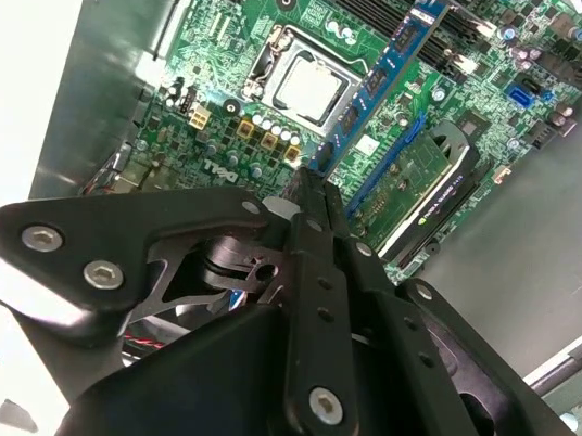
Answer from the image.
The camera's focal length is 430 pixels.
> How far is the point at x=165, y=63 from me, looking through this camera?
Roughly 27.5 centimeters.
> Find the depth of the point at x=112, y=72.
20.1 centimeters from the camera.
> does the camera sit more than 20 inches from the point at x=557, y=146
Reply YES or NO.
NO
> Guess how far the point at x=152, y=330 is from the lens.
I'd say 19.9 centimeters.
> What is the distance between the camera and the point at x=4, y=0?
It's 12.8 centimeters away.
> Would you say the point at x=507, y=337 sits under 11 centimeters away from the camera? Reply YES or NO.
NO
